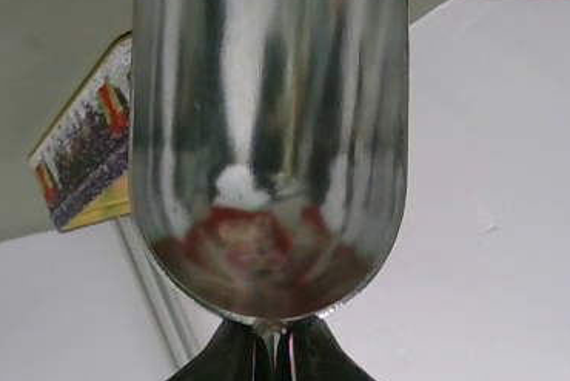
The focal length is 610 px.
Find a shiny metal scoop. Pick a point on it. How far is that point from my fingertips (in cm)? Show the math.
Where the fingertips would meet: at (277, 312), depth ≈ 14.9 cm
Shiny metal scoop: at (270, 64), depth ≈ 10.5 cm
Ahead = object depth - fingertip depth = 10.5 - 14.9 = -4.4 cm
Right of the fingertips ≈ 0.0 cm
Down from the fingertips ≈ -4.9 cm
Straight-line distance = √(ahead² + right² + down²) = √((-4.4)² + 0.0² + (-4.9)²) = 6.6 cm
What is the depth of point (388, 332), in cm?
56.4
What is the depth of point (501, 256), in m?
0.479
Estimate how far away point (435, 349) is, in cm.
53.6
